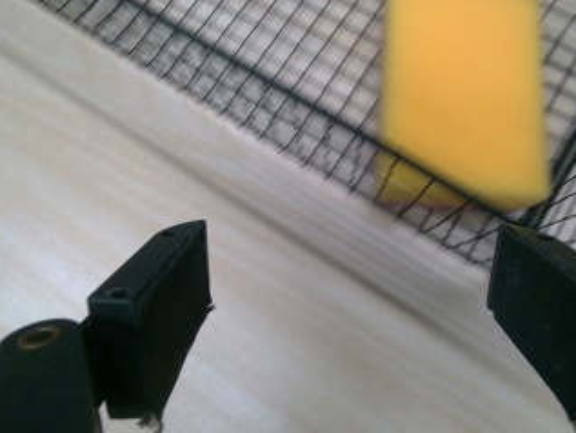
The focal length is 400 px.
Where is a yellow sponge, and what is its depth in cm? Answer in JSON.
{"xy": [462, 119], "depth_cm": 16.8}
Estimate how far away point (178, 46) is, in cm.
21.9
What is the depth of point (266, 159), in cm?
20.3
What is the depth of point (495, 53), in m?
0.175
